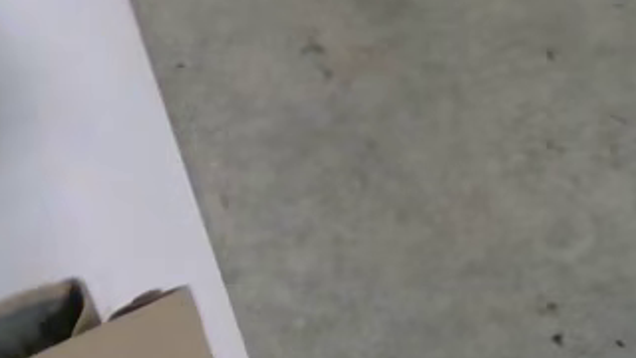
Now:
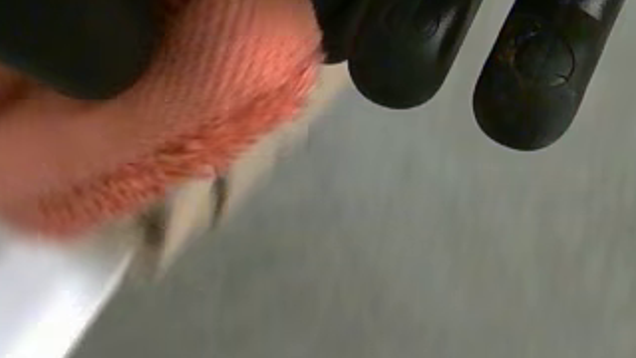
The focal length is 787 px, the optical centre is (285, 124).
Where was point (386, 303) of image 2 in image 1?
out of view
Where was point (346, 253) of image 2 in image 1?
out of view
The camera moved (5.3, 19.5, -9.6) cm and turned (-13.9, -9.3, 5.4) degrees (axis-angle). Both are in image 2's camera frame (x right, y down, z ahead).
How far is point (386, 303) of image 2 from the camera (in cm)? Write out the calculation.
Same point in image 1: out of view, so can't triangulate
Depth ≈ 84.1 cm
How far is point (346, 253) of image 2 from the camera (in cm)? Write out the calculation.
Same point in image 1: out of view, so can't triangulate
Depth ≈ 82.5 cm
